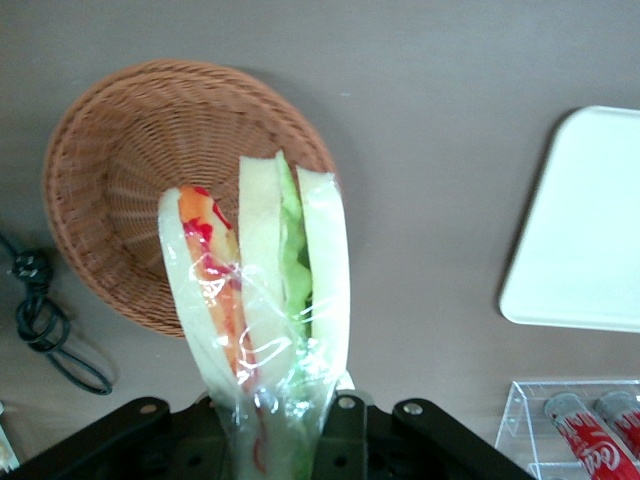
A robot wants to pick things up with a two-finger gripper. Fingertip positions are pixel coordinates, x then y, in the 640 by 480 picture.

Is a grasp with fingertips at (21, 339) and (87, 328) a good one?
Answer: Yes

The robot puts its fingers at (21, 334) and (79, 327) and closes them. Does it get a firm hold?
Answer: Yes

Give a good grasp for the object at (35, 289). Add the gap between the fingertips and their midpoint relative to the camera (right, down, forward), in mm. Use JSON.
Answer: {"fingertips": [[10, 321], [80, 318]], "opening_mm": 87, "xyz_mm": [-348, 94, 485]}

